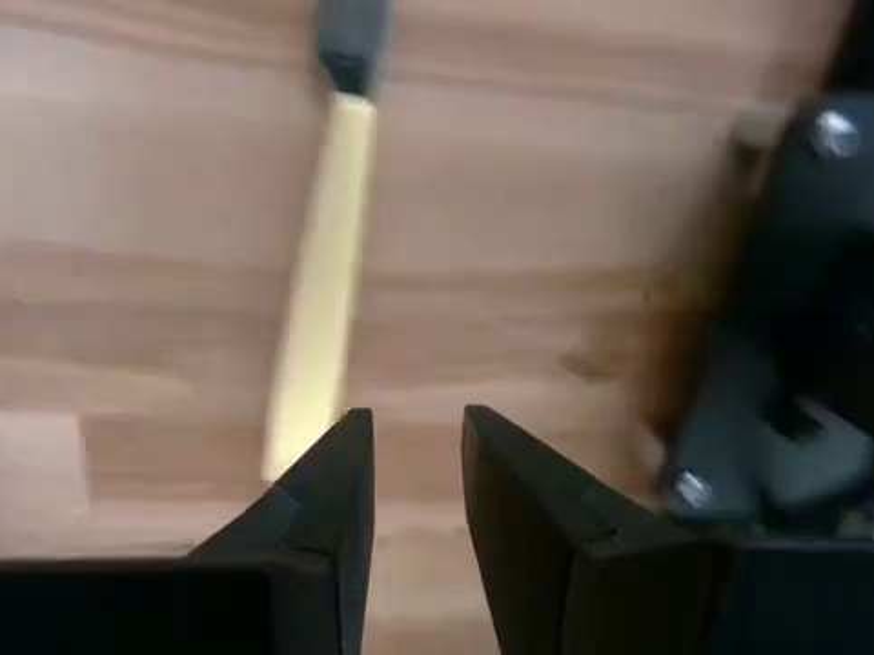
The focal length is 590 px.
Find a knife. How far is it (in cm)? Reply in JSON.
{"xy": [304, 401], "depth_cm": 17.5}
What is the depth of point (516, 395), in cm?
19.2
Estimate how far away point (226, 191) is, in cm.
15.5
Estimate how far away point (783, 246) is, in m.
0.159
